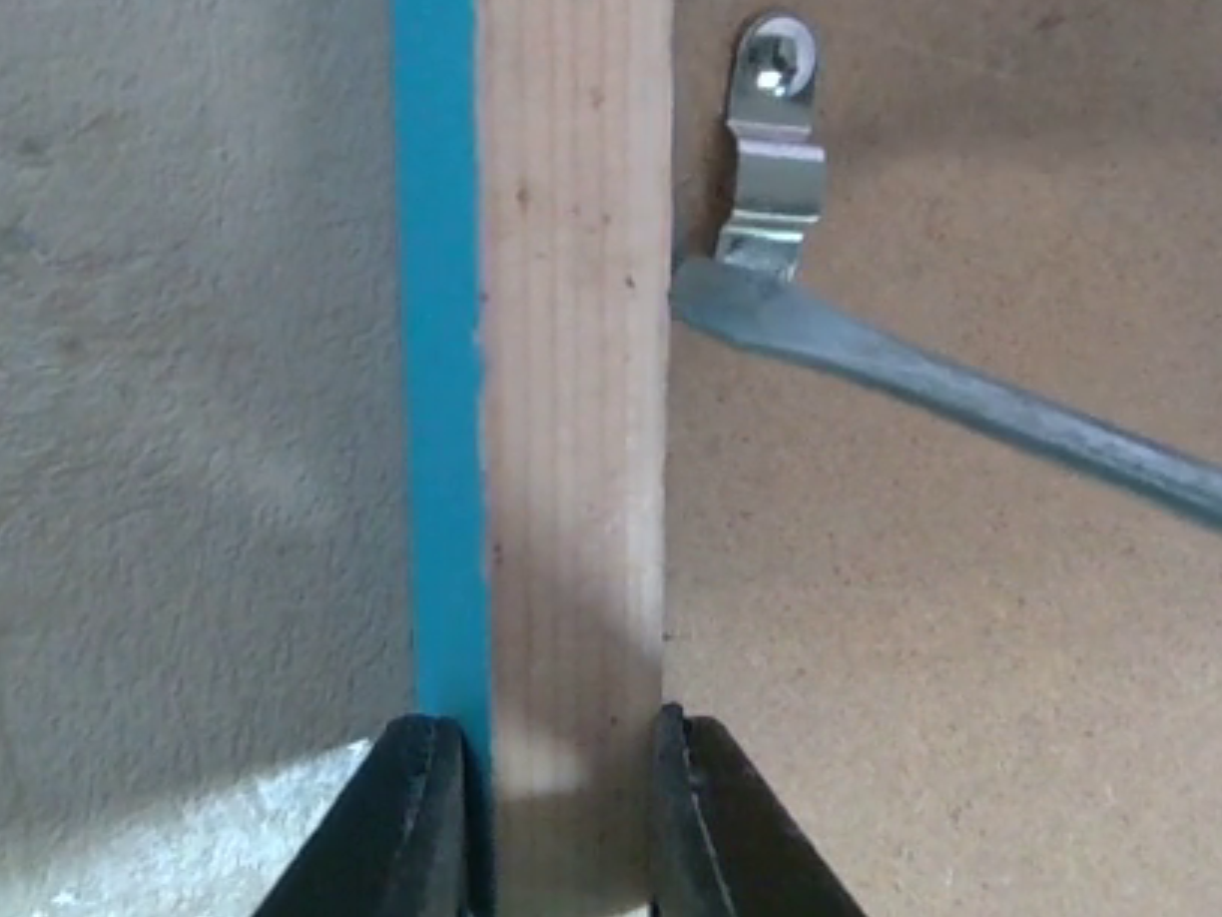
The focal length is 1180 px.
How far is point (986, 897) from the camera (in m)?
0.127
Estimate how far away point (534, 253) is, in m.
0.077
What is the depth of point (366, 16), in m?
0.089
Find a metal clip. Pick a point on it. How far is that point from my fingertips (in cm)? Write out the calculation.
Where the fingertips would meet: pixel (559, 784), depth ~ 9.5 cm
Metal clip: pixel (774, 67), depth ~ 9.3 cm
Forward = object depth - fingertip depth = 9.3 - 9.5 = -0.2 cm
Right of the fingertips ~ 1.7 cm
Down from the fingertips ~ -5.8 cm
Distance = sqrt(forward**2 + right**2 + down**2) = sqrt((-0.2)**2 + 1.7**2 + (-5.8)**2) = 6.0 cm
